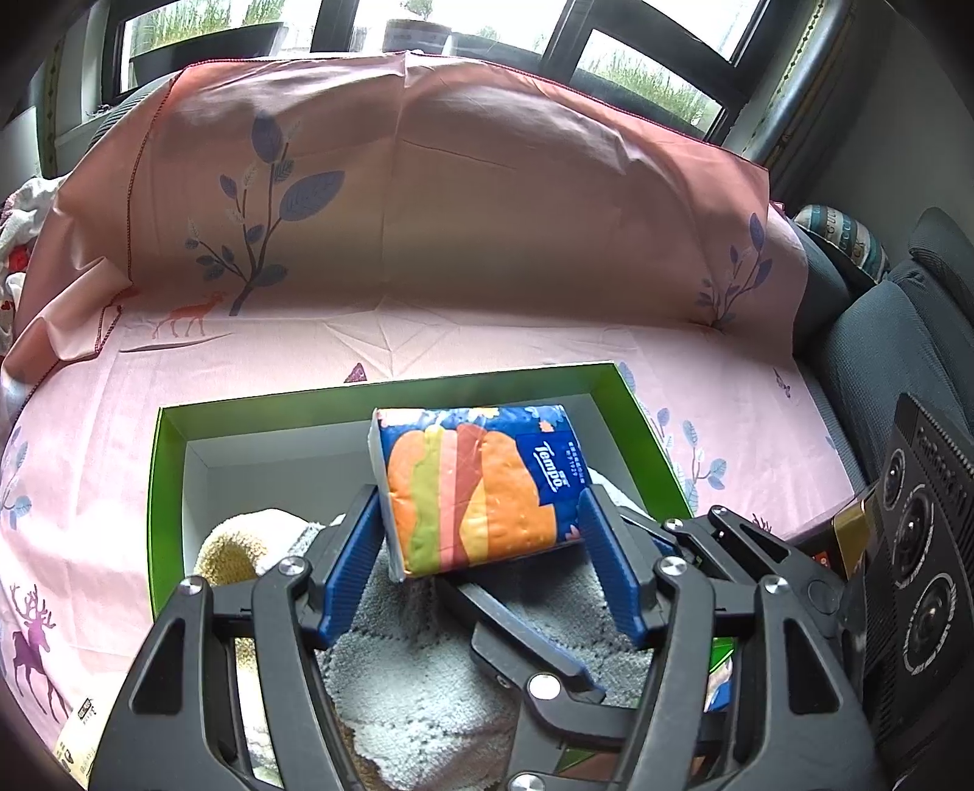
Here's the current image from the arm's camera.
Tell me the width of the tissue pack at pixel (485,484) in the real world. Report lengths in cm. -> roughly 4.8 cm
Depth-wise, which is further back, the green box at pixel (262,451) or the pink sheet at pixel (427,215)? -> It would be the pink sheet.
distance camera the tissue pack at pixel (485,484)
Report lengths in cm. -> The camera is 10.8 cm from the tissue pack at pixel (485,484).
